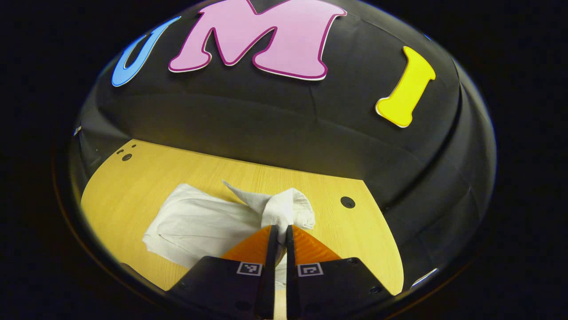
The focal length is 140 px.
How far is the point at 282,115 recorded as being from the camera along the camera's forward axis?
12.29 inches

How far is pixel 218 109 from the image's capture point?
29.4cm

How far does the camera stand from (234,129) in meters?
0.350

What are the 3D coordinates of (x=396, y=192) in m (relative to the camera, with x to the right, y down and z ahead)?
(0.586, 0.174, 0.559)

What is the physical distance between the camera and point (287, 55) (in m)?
0.195

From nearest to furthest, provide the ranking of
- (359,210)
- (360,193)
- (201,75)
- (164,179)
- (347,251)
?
(201,75) → (347,251) → (164,179) → (359,210) → (360,193)

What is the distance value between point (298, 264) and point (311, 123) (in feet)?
1.054

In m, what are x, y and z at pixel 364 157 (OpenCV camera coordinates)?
(0.260, -0.021, 0.409)

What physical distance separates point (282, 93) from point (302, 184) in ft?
1.059

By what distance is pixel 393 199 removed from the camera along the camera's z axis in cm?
58.4

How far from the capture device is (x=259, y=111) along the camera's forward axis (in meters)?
0.304

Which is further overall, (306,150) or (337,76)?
(306,150)

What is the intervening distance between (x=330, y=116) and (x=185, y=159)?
487mm

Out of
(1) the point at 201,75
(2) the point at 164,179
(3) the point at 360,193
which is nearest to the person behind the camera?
(1) the point at 201,75

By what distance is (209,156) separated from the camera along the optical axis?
46.3 cm

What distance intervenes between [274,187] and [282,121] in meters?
0.224

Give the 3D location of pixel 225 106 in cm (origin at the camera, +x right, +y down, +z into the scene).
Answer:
(-13.8, -15.2, 28.8)

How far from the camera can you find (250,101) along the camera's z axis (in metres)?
0.282

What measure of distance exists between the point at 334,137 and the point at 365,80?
7.37 inches

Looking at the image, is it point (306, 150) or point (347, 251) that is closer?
point (347, 251)

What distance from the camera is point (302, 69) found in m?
0.219

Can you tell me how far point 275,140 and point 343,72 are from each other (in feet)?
0.858
